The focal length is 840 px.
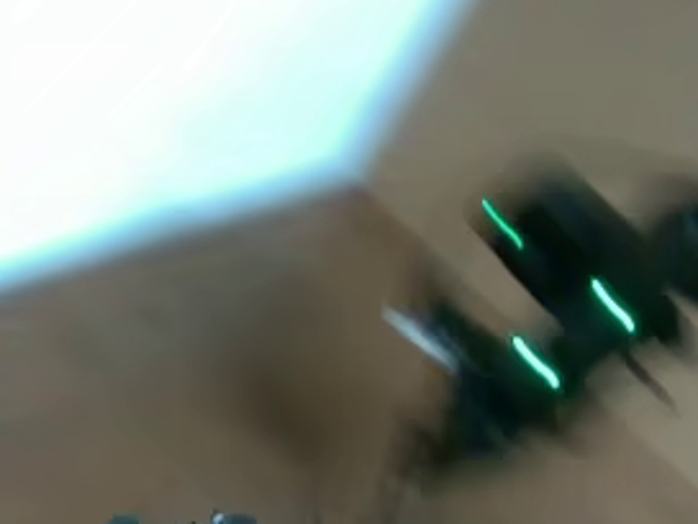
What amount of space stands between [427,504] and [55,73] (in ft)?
1.617

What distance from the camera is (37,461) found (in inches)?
22.90

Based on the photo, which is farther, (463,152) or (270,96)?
(463,152)

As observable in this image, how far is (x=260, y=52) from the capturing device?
2.452ft

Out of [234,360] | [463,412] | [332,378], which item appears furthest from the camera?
[332,378]

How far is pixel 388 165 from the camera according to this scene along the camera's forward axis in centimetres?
113.5

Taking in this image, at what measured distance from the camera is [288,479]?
0.706m

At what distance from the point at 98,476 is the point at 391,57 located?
0.593 metres

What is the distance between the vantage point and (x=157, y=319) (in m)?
0.766

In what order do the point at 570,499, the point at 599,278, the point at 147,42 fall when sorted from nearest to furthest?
the point at 599,278, the point at 147,42, the point at 570,499

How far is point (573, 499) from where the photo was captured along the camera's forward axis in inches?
35.21

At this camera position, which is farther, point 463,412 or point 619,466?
point 619,466

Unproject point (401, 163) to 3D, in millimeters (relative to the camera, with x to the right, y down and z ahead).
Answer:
(63, -129, 1126)

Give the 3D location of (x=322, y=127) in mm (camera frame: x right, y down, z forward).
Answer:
(-34, -153, 965)

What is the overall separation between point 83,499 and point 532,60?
2.328 feet

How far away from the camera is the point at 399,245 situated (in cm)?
110.8

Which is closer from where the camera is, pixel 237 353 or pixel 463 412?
pixel 463 412

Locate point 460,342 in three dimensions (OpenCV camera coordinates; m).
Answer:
(0.075, 0.057, 0.612)

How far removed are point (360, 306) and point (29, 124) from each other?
0.481 meters

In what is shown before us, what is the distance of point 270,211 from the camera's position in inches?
39.92

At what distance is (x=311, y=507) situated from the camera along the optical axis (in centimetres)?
69.5

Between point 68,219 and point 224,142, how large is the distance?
187mm

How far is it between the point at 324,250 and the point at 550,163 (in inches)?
10.94
